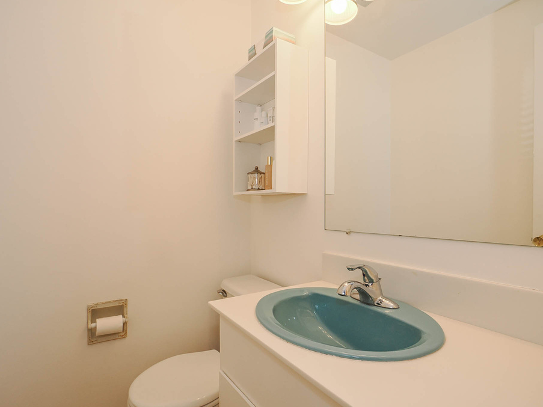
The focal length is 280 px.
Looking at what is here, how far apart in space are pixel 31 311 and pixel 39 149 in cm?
67

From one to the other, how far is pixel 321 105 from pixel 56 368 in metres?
1.61

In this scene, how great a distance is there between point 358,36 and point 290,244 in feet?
3.02

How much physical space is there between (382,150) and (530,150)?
397 millimetres

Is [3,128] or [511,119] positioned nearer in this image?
[511,119]

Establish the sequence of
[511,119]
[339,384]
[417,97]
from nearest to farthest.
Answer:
[339,384]
[511,119]
[417,97]

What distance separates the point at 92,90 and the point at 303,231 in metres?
1.16

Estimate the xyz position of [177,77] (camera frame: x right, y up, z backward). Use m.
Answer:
(-0.49, 0.66, -1.49)

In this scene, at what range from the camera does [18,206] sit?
45.6 inches

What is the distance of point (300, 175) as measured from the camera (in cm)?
123

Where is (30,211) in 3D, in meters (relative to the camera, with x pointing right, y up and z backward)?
(-1.00, -0.04, -1.18)

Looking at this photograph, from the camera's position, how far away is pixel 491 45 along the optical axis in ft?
2.30

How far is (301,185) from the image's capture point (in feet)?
4.06

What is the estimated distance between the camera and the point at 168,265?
1440mm

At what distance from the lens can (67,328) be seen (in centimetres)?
123

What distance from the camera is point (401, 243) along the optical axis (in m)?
0.89

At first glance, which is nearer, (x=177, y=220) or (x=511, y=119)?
(x=511, y=119)

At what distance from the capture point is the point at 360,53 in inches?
41.9

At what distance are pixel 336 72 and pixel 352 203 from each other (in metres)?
0.54

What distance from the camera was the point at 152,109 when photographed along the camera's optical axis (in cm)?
142

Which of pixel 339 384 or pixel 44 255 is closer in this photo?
pixel 339 384

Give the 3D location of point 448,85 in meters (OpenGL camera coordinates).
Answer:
(0.51, 0.34, -0.78)

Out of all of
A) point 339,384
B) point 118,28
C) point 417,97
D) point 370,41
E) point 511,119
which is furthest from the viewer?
point 118,28
